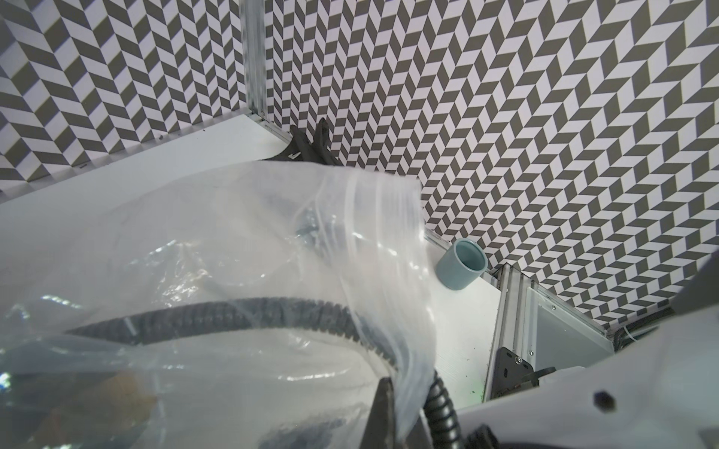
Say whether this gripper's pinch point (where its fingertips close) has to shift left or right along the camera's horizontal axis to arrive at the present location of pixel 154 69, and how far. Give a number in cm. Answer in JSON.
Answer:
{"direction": "left", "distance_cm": 35.3}

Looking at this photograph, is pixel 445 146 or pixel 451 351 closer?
pixel 451 351

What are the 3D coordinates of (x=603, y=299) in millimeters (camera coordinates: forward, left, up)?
(544, -505, -135)

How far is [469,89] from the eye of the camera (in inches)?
16.87

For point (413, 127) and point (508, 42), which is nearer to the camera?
point (508, 42)

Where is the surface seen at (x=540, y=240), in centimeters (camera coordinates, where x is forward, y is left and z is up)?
(52.5, -35.4, -1.5)

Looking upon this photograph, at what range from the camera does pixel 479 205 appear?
53.8 cm

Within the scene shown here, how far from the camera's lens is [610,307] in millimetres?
547

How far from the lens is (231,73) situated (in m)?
0.516

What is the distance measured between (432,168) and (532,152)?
0.178 metres

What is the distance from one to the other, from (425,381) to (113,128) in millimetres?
586

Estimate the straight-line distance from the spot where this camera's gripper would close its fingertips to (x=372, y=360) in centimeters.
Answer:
2.7

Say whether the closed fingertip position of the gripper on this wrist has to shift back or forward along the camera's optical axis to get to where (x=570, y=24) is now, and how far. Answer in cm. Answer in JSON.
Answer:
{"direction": "forward", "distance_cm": 24.1}

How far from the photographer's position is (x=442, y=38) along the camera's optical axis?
1.318 ft

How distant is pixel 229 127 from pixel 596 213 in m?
0.733

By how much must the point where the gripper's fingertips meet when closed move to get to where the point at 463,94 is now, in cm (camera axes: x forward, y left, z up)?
(34.2, -16.2, 27.5)

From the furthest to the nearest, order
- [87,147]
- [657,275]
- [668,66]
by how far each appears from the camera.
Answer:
1. [657,275]
2. [87,147]
3. [668,66]

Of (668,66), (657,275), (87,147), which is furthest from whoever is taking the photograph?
(657,275)

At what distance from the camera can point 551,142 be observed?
1.390 ft

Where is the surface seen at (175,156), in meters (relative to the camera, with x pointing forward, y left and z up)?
(0.454, 0.354, 0.128)

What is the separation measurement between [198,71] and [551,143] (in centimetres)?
64.1

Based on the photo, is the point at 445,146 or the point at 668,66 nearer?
the point at 668,66

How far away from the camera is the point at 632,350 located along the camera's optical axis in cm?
8.1

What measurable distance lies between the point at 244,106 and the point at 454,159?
0.489 metres

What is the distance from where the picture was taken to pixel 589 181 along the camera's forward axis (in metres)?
0.431

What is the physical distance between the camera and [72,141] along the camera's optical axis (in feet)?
1.235

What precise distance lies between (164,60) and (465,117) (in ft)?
1.705
